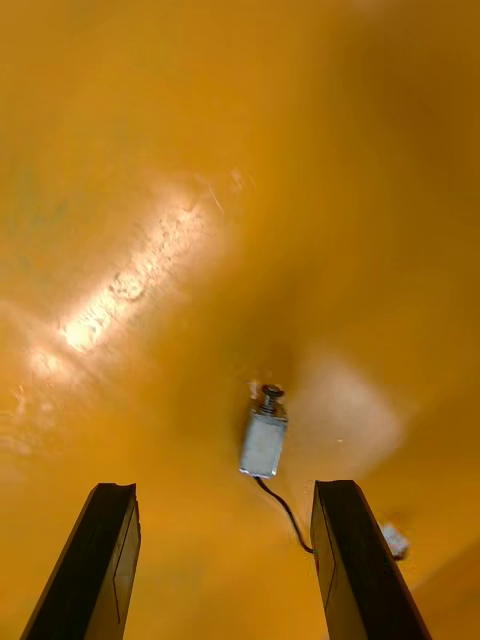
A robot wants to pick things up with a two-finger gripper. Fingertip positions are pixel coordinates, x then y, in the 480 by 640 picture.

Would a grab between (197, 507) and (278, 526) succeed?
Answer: No

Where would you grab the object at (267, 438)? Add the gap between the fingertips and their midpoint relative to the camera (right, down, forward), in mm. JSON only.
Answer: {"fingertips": [[209, 419], [316, 434]], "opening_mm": 34, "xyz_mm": [10, 37, 124]}

